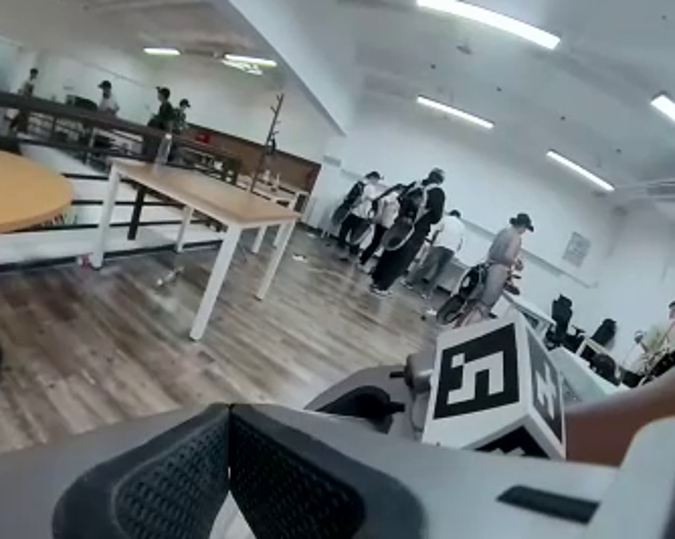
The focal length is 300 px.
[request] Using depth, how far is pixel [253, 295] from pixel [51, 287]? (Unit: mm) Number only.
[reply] 1501
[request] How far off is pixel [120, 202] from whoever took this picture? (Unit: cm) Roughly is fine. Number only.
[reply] 175
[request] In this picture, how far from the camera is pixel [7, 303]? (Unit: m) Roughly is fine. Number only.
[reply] 0.88
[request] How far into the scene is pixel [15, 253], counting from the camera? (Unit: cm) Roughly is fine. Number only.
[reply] 108
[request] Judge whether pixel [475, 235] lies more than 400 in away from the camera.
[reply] No.
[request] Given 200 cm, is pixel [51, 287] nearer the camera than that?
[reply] Yes.
